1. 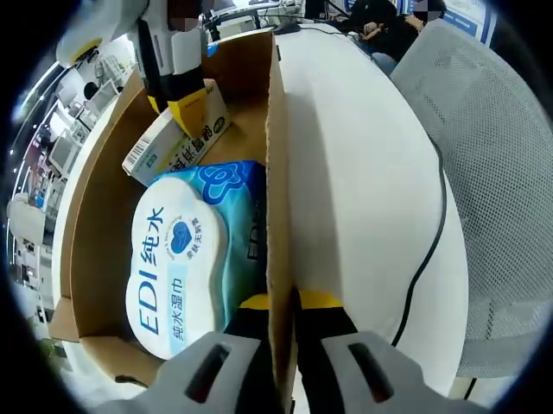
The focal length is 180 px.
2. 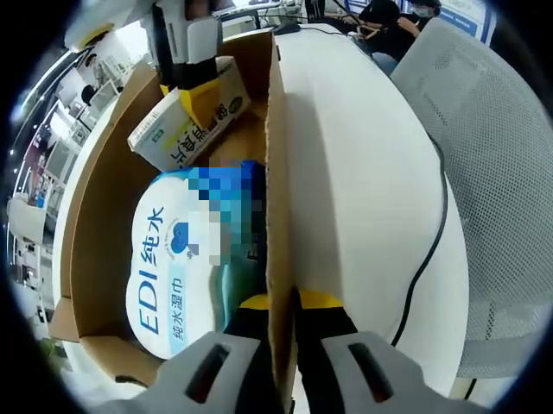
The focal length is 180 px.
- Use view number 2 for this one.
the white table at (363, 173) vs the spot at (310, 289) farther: The white table at (363, 173)
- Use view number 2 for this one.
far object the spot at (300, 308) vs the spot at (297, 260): The spot at (297, 260)
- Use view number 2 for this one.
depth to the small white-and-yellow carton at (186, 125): 11.9 centimeters
